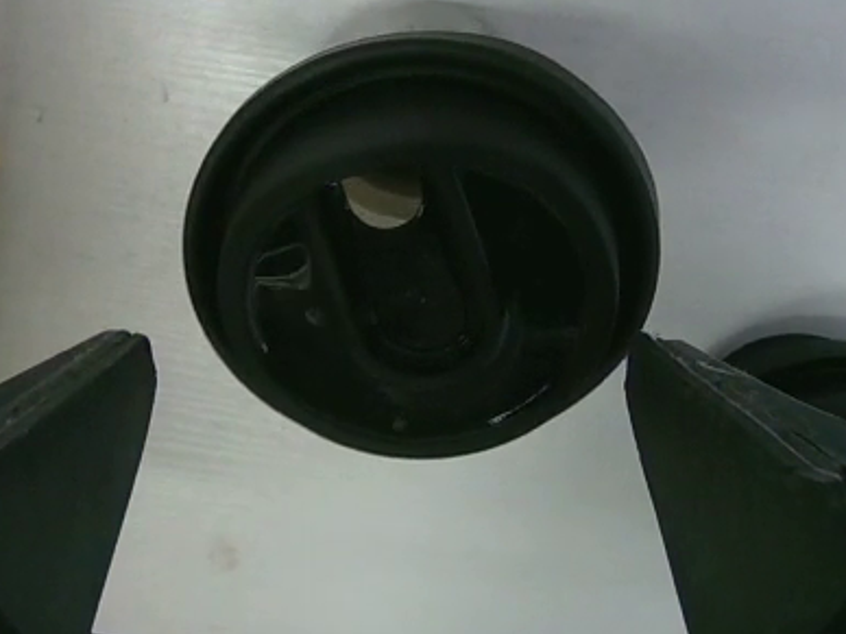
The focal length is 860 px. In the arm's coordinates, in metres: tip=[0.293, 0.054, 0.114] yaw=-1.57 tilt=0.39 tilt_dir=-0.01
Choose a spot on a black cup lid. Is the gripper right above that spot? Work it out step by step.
Black cup lid: pixel (421, 242)
Where the gripper would land: (373, 294)
Error right in the picture ≈ 0.008 m
Error up in the picture ≈ 0.010 m
Picture right, in the arm's axes = (cos(yaw), sin(yaw)) = (cos(-1.57), sin(-1.57)) = (0.001, -1.000)
Picture up, in the arm's axes = (-sin(yaw), cos(yaw)) = (1.000, 0.001)
Move = error right * picture right + error up * picture up = 0.008 * (0.001, -1.000) + 0.010 * (1.000, 0.001) = (0.010, -0.008) m
Target = tip + move = (0.293, 0.054) + (0.010, -0.008) = (0.303, 0.046) m
Distance to move = sqrt(0.010^2 + (-0.008)^2) = 0.013 m
Lined up (within 0.02 m)? 0.013 < 0.02, so yes
